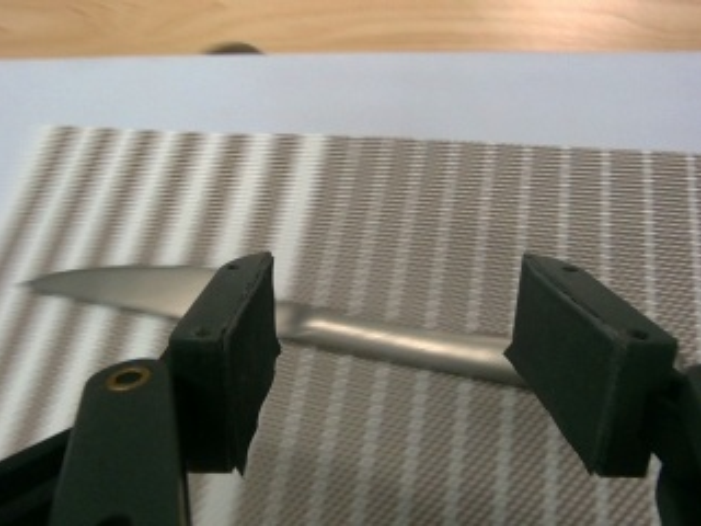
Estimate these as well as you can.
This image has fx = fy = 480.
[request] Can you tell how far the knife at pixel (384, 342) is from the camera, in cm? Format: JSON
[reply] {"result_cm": 15.4}
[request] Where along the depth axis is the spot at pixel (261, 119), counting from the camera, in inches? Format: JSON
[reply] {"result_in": 8.0}
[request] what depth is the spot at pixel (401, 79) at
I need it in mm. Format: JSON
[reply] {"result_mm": 197}
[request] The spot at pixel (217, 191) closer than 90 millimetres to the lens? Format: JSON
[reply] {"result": false}
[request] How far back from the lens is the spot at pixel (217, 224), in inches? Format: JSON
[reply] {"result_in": 7.4}
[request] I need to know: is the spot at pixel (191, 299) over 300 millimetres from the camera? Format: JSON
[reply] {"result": false}
